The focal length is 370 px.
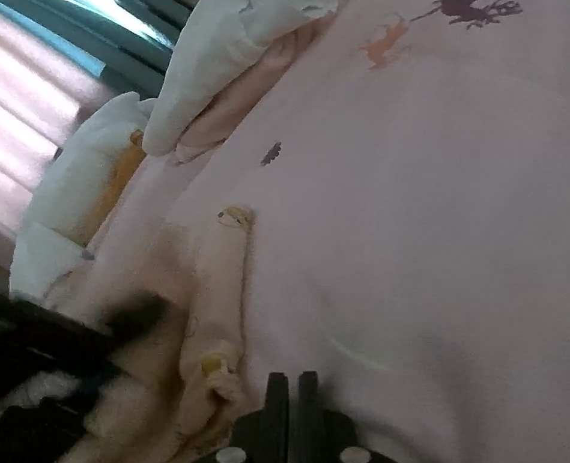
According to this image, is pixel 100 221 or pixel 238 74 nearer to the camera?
pixel 238 74

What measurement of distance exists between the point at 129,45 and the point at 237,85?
0.946 metres

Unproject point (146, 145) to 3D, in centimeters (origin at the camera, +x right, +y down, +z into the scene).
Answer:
(-17.2, -11.2, 43.4)

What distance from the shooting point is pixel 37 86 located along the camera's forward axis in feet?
3.379

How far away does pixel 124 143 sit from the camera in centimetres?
60.0

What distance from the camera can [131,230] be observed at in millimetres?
449

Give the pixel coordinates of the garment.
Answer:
[220,320]

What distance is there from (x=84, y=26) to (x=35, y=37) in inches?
8.44

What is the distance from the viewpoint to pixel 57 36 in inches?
37.56

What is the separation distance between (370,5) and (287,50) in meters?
0.075

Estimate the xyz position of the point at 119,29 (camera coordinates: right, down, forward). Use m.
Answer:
(-0.515, -0.661, 0.957)

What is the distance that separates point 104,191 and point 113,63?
681mm

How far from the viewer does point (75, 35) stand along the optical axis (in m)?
0.949

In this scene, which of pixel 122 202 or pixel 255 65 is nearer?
pixel 255 65

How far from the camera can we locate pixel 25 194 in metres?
1.226

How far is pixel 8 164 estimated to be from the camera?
1154 mm

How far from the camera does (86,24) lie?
930 mm

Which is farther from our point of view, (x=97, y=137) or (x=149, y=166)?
(x=97, y=137)
